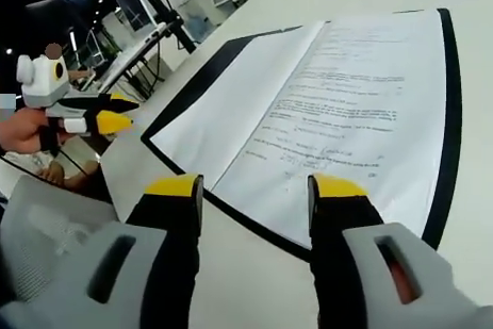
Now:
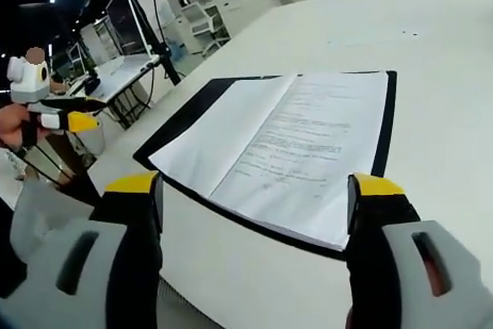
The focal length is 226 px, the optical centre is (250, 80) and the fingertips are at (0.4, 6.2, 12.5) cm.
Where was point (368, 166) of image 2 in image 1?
[439, 136]
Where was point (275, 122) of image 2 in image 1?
[300, 81]
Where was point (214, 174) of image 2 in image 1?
[221, 157]
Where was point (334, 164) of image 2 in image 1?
[389, 137]
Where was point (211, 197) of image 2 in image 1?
[214, 190]
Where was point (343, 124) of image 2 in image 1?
[394, 77]
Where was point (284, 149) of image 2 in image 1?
[315, 118]
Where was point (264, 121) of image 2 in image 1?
[286, 81]
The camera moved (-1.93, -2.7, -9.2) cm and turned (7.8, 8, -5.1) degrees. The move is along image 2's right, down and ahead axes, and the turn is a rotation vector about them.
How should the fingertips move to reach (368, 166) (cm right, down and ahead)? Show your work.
Same point in image 1: (439, 136)
Lens distortion: too large to triangulate
Depth by eye ≈ 21.9 cm
Right of the camera ≈ 13.5 cm
Down from the camera ≈ 9.9 cm
Offset = (right, down, depth) - fingertips = (13.5, 9.9, 21.9) - (0.4, 6.2, 12.5) = (13.1, 3.7, 9.4) cm
If I closed now, would that point be between the fingertips? no
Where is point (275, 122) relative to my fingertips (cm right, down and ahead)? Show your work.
Same point in image 1: (300, 81)
Lens distortion: small
Without the rotation = (300, 81) rotated by (-7.8, -8, 5.1) degrees = (266, 115)
Parallax in x = 266 - 275 = -9 px, too small to triangulate
Depth by eye ≈ 35.7 cm
Right of the camera ≈ 3.9 cm
Down from the camera ≈ 6.8 cm
Offset = (right, down, depth) - fingertips = (3.9, 6.8, 35.7) - (0.4, 6.2, 12.5) = (3.5, 0.6, 23.2) cm
If I closed now, would that point be between the fingertips? no
